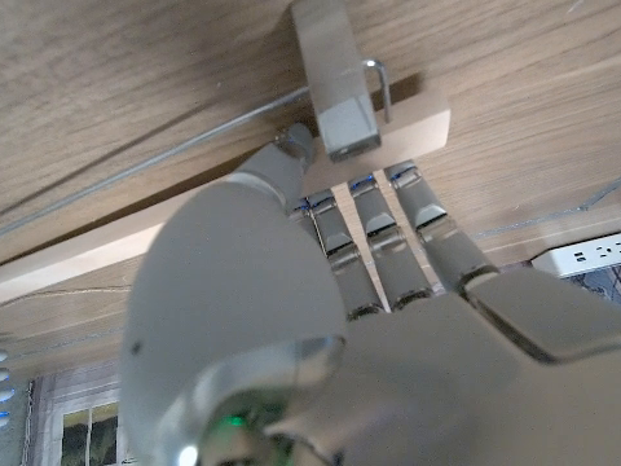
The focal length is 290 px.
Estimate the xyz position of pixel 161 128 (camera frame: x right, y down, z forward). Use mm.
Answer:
(-67, -43, 130)

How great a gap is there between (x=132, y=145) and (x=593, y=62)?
0.741 ft

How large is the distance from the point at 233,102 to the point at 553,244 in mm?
584

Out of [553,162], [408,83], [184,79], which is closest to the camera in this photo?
[184,79]

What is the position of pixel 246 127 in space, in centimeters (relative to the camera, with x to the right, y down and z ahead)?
(-3.1, -4.6, 13.8)

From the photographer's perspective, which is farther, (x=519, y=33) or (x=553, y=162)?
(x=553, y=162)

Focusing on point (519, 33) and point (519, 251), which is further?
point (519, 251)

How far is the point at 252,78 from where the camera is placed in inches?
4.61

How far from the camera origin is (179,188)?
0.548 ft

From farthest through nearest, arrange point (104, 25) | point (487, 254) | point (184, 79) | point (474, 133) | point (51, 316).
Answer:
point (487, 254) > point (51, 316) > point (474, 133) > point (184, 79) > point (104, 25)

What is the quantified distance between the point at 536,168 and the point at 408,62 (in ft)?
0.59

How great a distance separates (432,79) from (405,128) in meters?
0.04

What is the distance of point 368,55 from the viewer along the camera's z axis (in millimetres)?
117

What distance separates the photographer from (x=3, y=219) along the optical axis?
0.533 ft

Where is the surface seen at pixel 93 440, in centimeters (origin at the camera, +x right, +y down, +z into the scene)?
(-52.9, 46.6, 68.5)

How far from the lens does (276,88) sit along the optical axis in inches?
4.85

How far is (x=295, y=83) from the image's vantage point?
123 millimetres

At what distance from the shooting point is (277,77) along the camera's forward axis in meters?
0.12

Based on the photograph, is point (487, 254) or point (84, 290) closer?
point (84, 290)

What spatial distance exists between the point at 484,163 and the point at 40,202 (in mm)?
282

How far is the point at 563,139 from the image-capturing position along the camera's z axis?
0.663 feet

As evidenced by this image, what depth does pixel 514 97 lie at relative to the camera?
156mm

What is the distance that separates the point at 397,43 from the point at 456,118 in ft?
0.22
